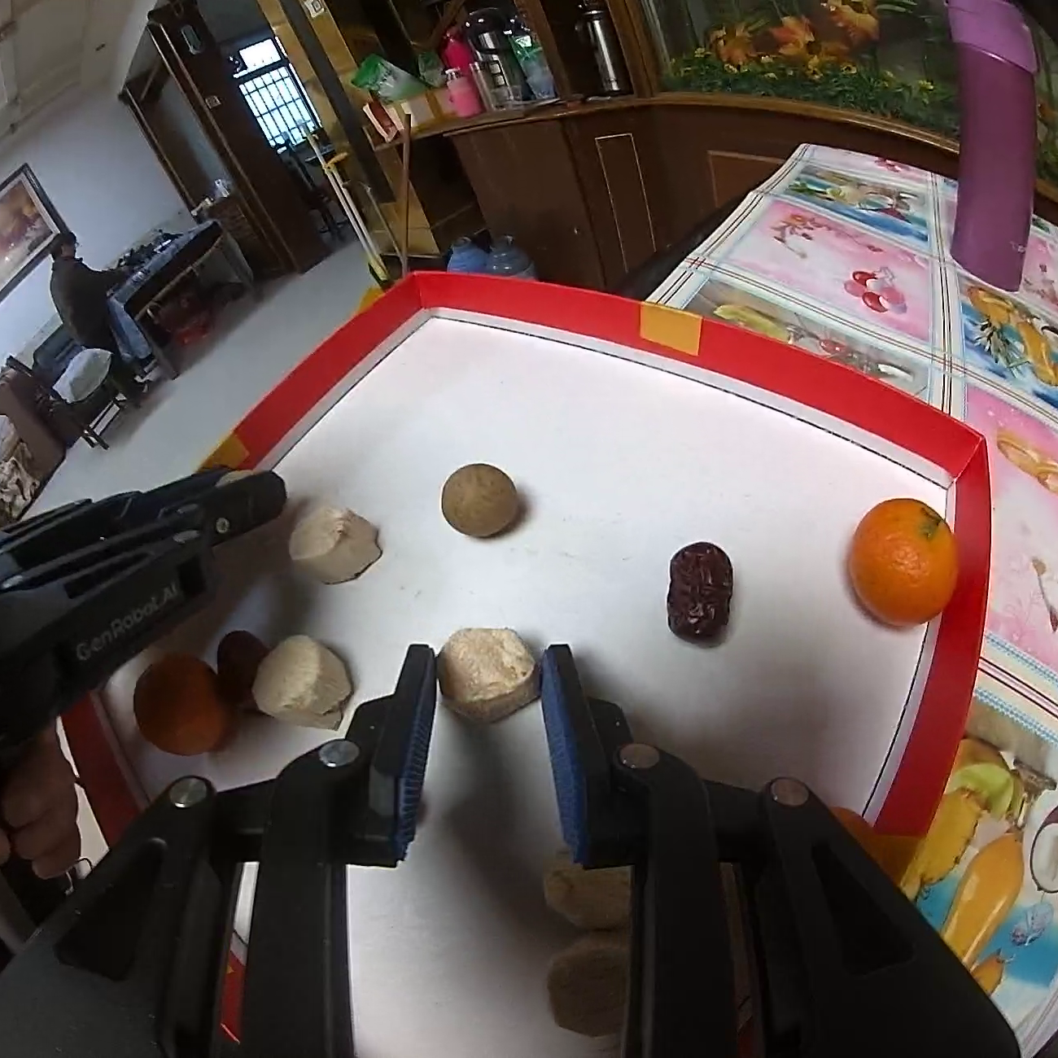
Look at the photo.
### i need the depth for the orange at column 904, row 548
9.2 cm.

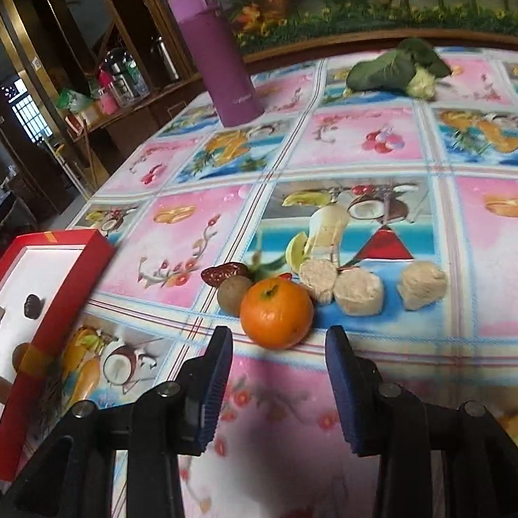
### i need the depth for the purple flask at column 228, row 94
34.5 cm.

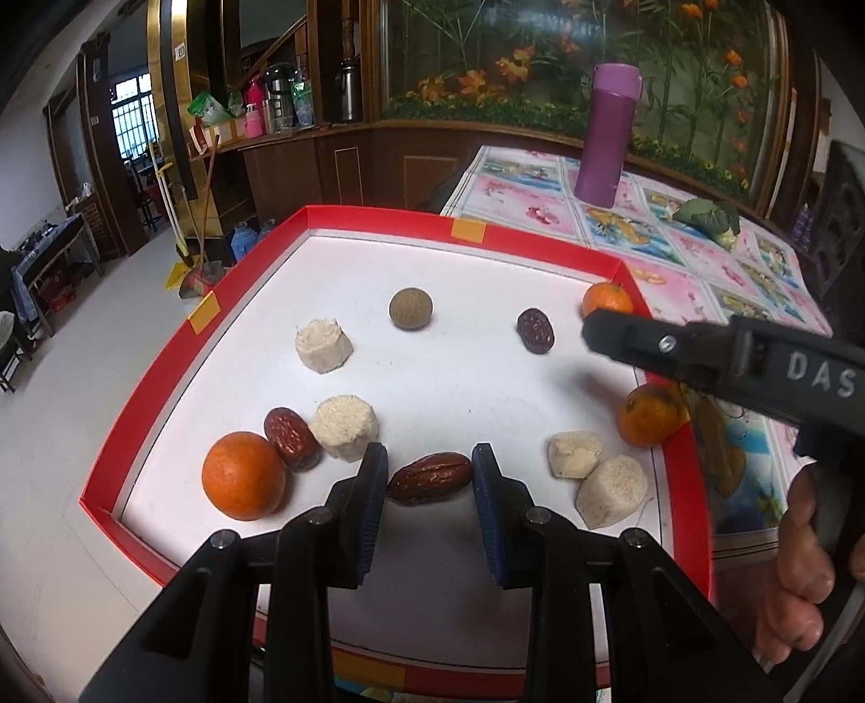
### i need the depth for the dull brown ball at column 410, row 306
17.1 cm.

